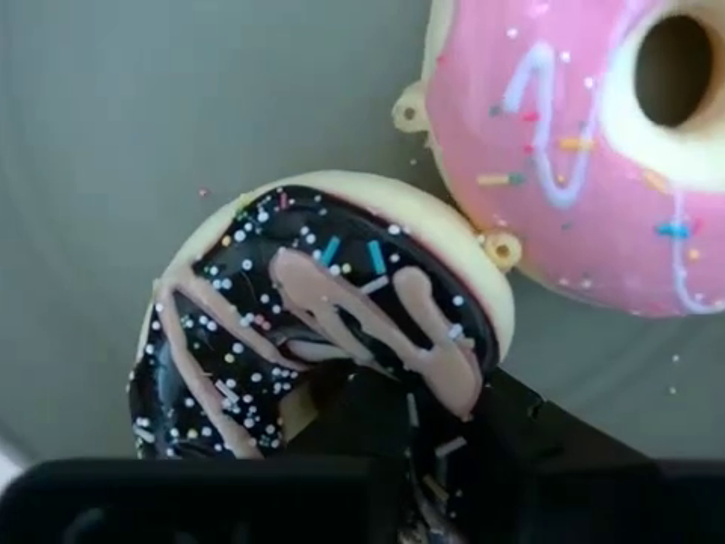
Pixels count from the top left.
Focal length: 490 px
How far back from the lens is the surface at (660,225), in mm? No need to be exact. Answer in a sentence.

The surface at (660,225) has a depth from the camera of 72 millimeters.

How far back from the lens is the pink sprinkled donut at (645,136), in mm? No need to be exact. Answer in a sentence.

The pink sprinkled donut at (645,136) has a depth from the camera of 73 millimeters.

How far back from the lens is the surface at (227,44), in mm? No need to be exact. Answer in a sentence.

The surface at (227,44) has a depth from the camera of 96 millimeters.

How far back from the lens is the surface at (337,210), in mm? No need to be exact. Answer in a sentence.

The surface at (337,210) has a depth from the camera of 76 millimeters.

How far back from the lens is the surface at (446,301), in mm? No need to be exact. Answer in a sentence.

The surface at (446,301) has a depth from the camera of 74 millimeters.

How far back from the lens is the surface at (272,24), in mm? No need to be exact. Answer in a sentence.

The surface at (272,24) has a depth from the camera of 95 millimeters.

